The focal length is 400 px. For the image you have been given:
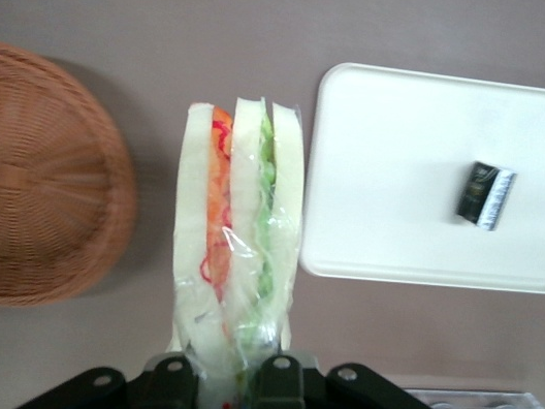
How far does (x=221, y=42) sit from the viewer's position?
1.494 feet

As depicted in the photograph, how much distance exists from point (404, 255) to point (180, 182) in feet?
1.491

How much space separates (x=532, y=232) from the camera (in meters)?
0.519

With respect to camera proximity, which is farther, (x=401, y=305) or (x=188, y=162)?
(x=401, y=305)

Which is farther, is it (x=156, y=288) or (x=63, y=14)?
(x=156, y=288)

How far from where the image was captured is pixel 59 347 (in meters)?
0.557

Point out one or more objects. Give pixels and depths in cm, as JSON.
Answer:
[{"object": "sandwich", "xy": [234, 242], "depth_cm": 12.1}, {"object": "small black-and-silver packet", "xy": [486, 196], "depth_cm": 45.3}, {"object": "reddish-brown wicker basket", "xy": [26, 168], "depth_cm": 48.1}, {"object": "cream tray", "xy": [441, 189], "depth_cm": 50.2}]

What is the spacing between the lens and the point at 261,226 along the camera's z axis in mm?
122

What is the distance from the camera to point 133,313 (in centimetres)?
54.5

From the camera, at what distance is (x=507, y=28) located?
453 mm

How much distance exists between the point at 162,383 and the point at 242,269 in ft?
0.122

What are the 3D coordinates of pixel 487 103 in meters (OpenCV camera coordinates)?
(0.262, -0.123, 0.474)

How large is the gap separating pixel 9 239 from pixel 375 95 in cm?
47.8

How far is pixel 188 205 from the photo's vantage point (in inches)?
4.92

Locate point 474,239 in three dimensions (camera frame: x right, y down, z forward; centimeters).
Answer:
(26.9, 4.6, 52.1)

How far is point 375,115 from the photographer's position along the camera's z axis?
477mm

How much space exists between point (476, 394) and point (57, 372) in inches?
23.82

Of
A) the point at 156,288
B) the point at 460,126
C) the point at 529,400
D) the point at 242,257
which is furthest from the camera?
the point at 529,400
